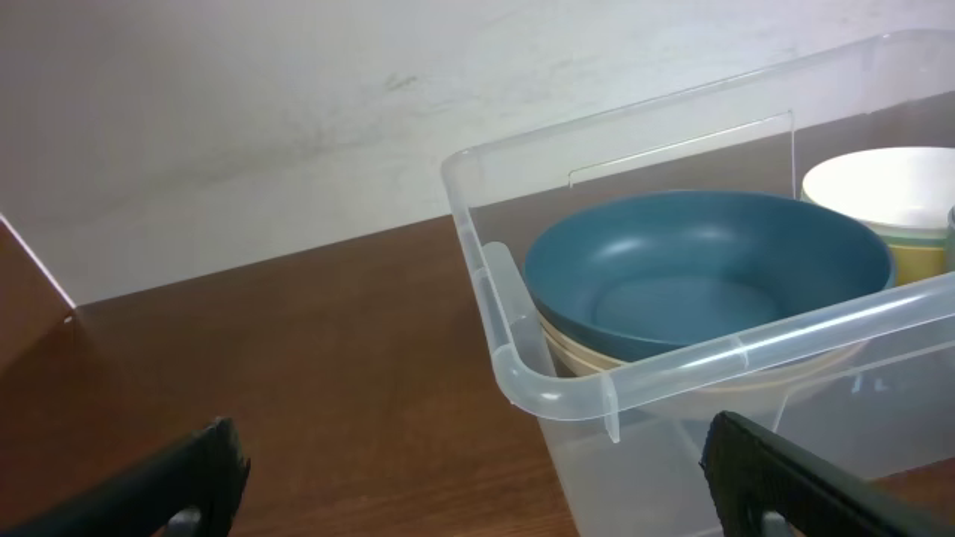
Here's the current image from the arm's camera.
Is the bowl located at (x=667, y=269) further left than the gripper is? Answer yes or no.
No

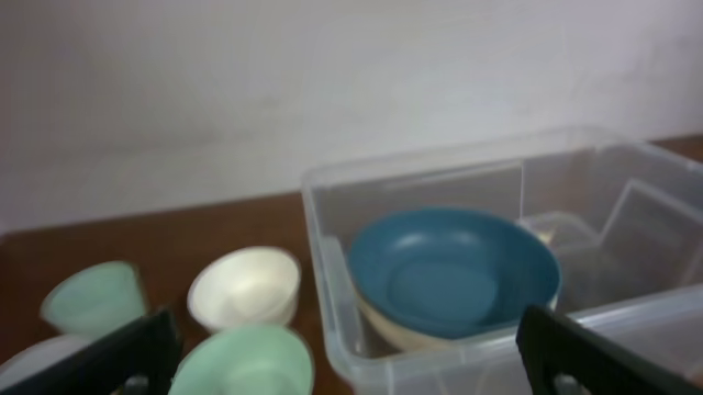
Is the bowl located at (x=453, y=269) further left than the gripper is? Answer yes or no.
No

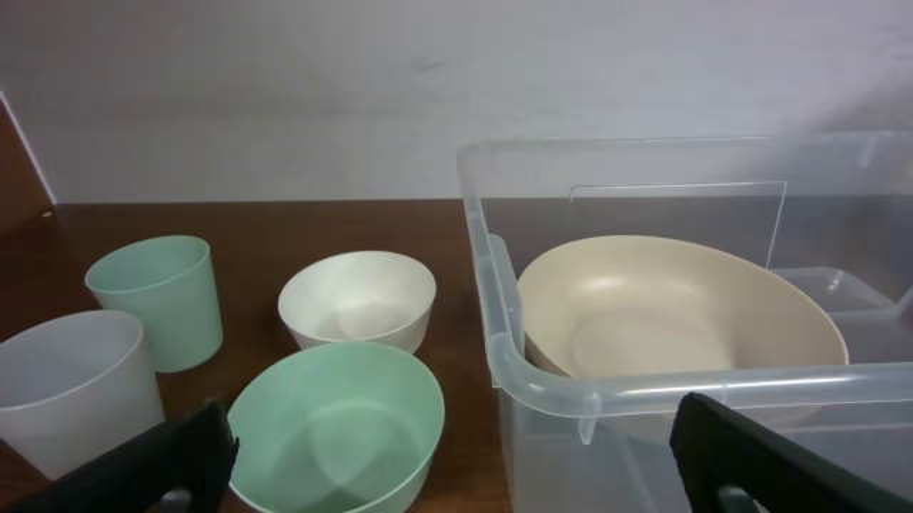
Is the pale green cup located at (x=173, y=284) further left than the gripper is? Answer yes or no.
Yes

